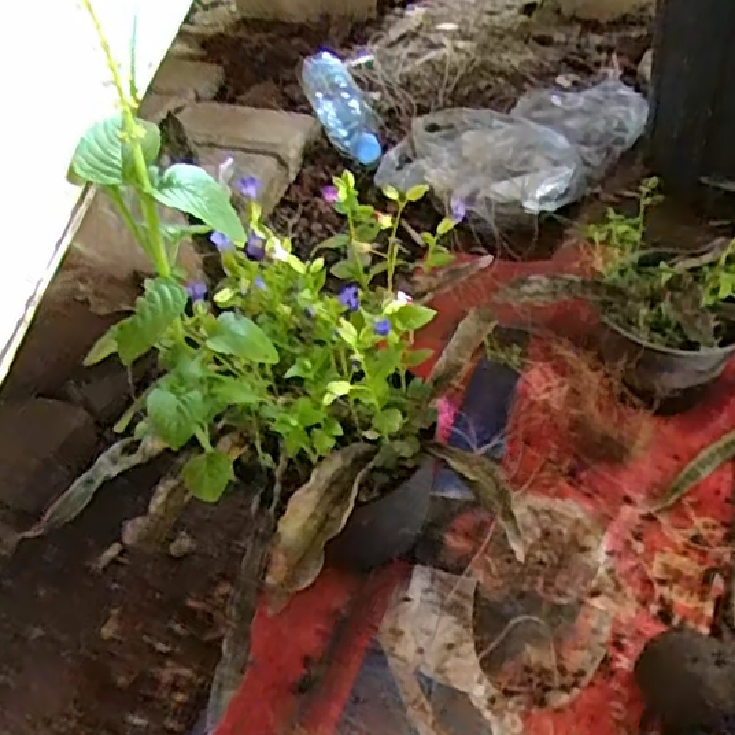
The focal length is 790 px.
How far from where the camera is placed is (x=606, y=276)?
2.293 feet

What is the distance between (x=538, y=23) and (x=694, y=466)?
0.907 metres

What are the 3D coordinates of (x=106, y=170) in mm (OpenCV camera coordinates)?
(-130, -98, 391)

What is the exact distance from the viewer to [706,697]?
499 mm

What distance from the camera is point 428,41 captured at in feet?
4.034

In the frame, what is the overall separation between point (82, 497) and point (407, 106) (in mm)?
746

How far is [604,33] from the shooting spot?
4.104 ft

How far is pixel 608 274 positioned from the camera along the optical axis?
27.44 inches

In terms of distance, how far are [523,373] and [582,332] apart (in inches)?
3.29

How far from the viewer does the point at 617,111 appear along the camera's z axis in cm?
100.9

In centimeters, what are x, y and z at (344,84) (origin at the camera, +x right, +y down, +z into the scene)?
(-3.0, -37.9, 104.4)

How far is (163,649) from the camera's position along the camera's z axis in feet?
2.063

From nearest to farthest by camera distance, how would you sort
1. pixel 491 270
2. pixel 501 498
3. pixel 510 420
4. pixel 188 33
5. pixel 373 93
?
pixel 501 498
pixel 510 420
pixel 491 270
pixel 373 93
pixel 188 33

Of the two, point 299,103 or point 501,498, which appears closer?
point 501,498

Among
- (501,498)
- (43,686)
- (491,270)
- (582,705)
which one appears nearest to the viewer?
(501,498)

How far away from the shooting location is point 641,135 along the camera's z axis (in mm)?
1020

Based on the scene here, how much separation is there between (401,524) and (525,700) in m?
0.165

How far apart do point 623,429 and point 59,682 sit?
0.485 meters

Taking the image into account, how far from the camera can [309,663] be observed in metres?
0.588

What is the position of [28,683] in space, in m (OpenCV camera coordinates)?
(-0.260, 0.242, 0.617)

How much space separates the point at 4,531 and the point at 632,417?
0.532 m

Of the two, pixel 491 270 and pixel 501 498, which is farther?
pixel 491 270

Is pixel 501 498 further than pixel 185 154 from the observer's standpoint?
No
